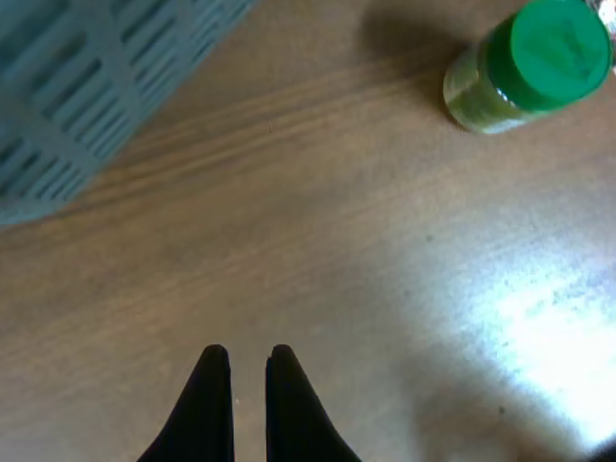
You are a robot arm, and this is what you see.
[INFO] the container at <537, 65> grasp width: 6.0 cm
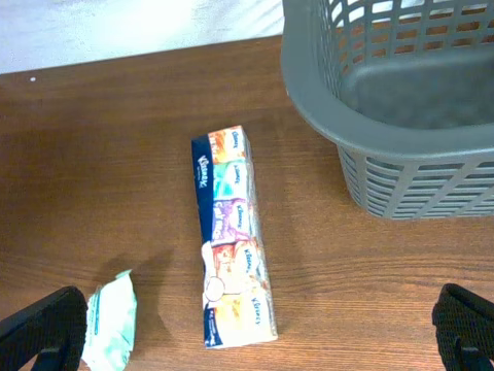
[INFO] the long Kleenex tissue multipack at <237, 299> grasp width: 6.8 cm
